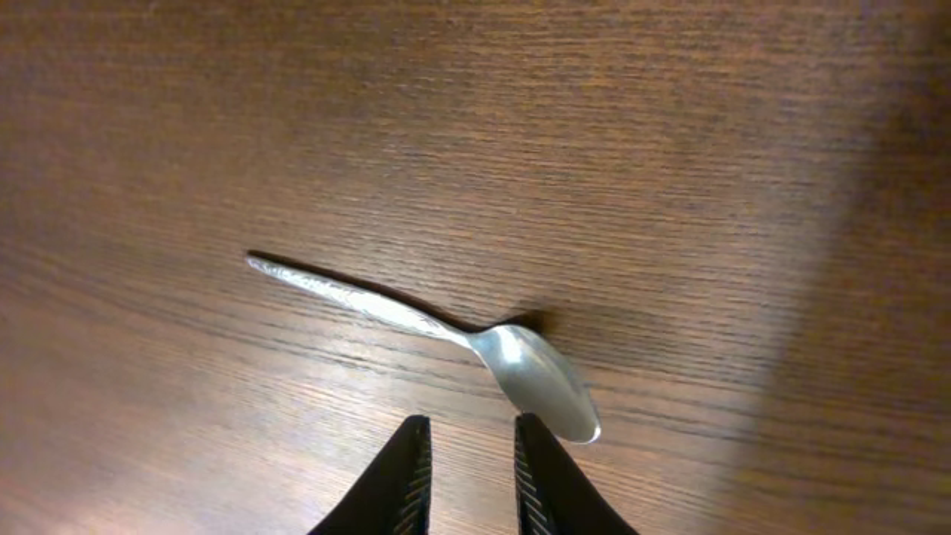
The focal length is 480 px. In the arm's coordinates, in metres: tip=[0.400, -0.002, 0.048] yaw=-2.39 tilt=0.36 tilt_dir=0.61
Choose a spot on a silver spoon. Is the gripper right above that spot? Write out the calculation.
Silver spoon: pixel (532, 372)
Spot straight below the gripper: (539, 316)
Error right in the image: about 0.001 m
Error up in the image: about -0.016 m
Image right, in the arm's axes = (cos(yaw), sin(yaw)) = (cos(-2.39), sin(-2.39)) = (-0.731, -0.683)
Image up, in the arm's axes = (-sin(yaw), cos(yaw)) = (0.683, -0.731)
Move = error right * image right + error up * image up = 0.001 * (-0.731, -0.683) + (-0.016) * (0.683, -0.731) = (-0.012, 0.011) m
New position = tip + move = (0.400, -0.002) + (-0.012, 0.011) = (0.388, 0.009) m
Length of the move = sqrt((-0.012)^2 + 0.011^2) = 0.016 m
Lined up (within 0.02 m)? 0.016 < 0.02, so yes
